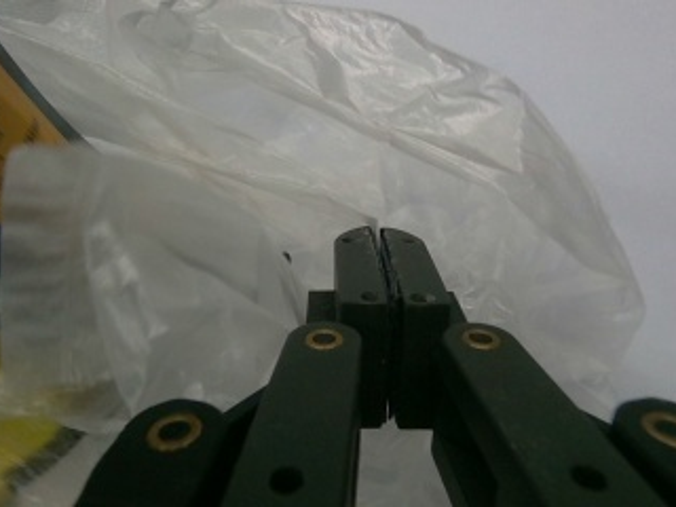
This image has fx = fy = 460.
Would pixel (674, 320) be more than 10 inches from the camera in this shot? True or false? false
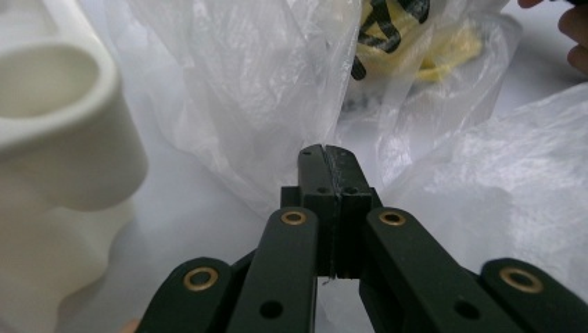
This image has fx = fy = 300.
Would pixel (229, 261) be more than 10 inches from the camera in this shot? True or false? false
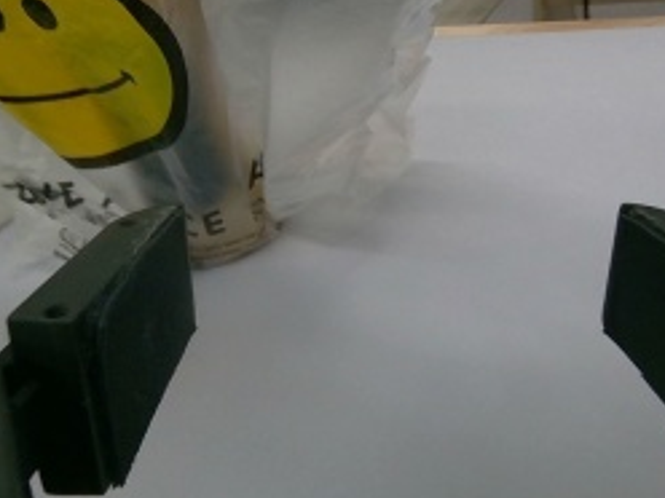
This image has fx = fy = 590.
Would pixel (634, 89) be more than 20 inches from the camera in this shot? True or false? false
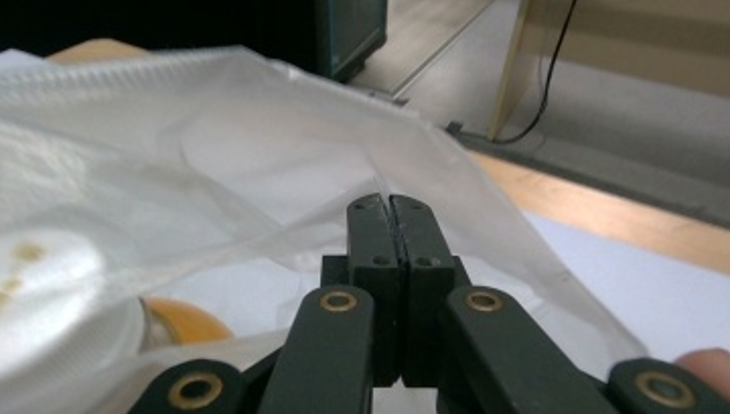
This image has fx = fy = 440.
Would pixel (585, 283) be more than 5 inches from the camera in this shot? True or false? true
